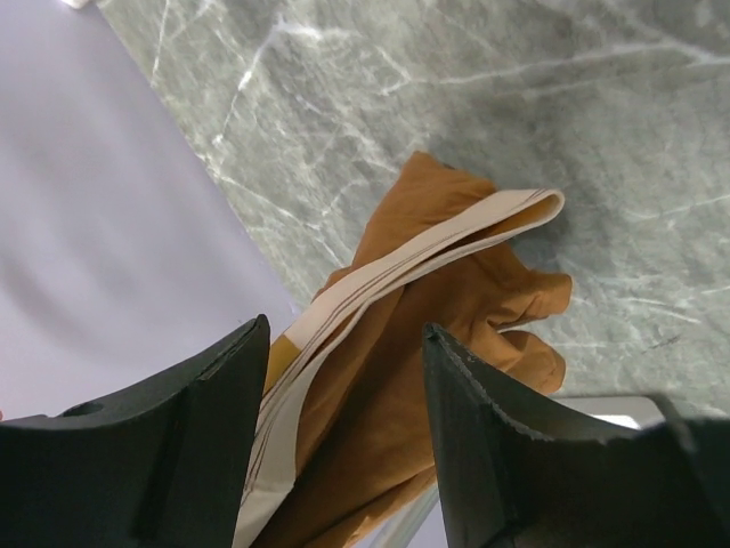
Query: What distance separates the cloth at (456, 274) from the camera?
Result: ~238 mm
Query: Would the spot at (380, 486) be more than 400 mm from the camera in this shot? True or false?
Result: False
Query: Let me know the depth of the spot at (197, 325).
Result: ~550 mm
